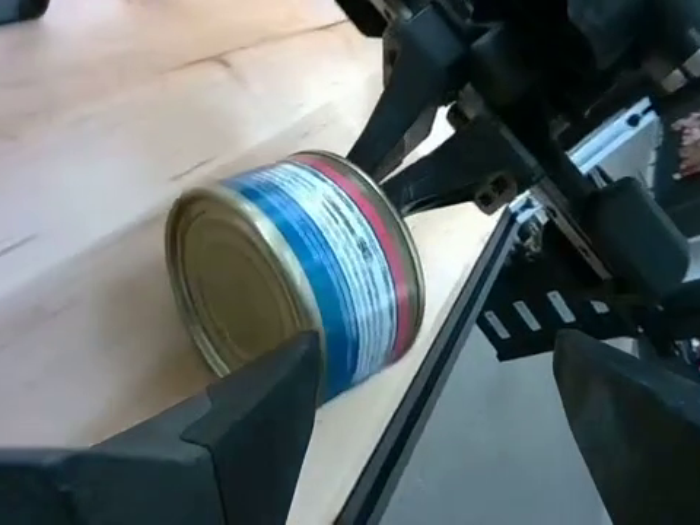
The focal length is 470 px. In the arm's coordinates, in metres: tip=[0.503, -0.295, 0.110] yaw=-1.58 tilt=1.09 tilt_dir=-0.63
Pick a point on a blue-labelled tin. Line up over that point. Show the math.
Blue-labelled tin: at (306, 277)
Spot straight below the gripper: (351, 370)
Error right in the picture ≈ -0.021 m
Error up in the picture ≈ 0.019 m
Picture right, in the arm's axes = (cos(yaw), sin(yaw)) = (cos(-1.58), sin(-1.58)) = (-0.009, -1.000)
Picture up, in the arm's axes = (-sin(yaw), cos(yaw)) = (1.000, -0.009)
Move = error right · picture right + error up · picture up = -0.021 · (-0.009, -1.000) + 0.019 · (1.000, -0.009) = (0.019, 0.021) m
Target = tip + move = (0.503, -0.295) + (0.019, 0.021) = (0.522, -0.274) m
Length of the move = √(0.019² + 0.021²) = 0.028 m
Lined up to begin with (within 0.02 m)? 0.028 ≥ 0.02, so no
